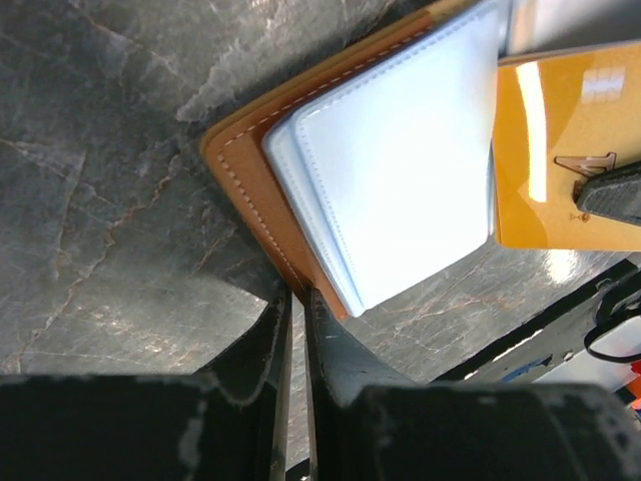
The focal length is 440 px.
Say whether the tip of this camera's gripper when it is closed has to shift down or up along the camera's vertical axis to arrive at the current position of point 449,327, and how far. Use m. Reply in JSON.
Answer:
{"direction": "down", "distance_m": 0.027}

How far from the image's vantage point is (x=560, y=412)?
0.032 metres

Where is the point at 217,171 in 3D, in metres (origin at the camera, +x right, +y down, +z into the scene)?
(-0.024, -0.016, 0.099)

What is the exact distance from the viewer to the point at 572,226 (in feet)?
0.495

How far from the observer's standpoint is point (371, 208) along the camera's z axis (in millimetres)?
122

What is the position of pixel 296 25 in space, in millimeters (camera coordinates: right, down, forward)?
(-5, -44, 89)

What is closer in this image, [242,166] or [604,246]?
[242,166]

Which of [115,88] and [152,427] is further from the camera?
[115,88]

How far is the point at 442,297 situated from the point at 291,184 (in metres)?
0.127

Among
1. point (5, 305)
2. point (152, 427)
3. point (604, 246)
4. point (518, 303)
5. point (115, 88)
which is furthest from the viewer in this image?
point (518, 303)

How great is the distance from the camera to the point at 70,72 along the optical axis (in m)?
0.076

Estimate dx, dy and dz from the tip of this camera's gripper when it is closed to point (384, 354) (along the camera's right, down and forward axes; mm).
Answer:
(40, 39, 72)

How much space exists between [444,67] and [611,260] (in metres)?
0.239

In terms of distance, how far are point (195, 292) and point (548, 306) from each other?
0.255 meters

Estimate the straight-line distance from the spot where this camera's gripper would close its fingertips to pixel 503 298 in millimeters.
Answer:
141

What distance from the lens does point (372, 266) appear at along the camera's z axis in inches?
5.45

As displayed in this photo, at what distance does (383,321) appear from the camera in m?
0.196

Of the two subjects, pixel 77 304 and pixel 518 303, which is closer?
pixel 77 304

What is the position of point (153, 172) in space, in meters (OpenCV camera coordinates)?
(-0.038, -0.015, 0.096)

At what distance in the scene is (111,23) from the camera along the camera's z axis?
0.074 metres

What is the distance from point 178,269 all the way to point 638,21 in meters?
0.134

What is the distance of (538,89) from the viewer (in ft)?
0.382

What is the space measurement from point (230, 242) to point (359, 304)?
0.052 m

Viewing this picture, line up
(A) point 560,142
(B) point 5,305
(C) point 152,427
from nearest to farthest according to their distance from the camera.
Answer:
(C) point 152,427
(B) point 5,305
(A) point 560,142

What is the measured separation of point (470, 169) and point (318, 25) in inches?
2.61

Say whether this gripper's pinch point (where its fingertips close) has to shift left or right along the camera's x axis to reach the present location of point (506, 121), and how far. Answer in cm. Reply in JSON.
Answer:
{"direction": "right", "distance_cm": 6.1}

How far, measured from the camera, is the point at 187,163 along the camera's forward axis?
0.324 feet
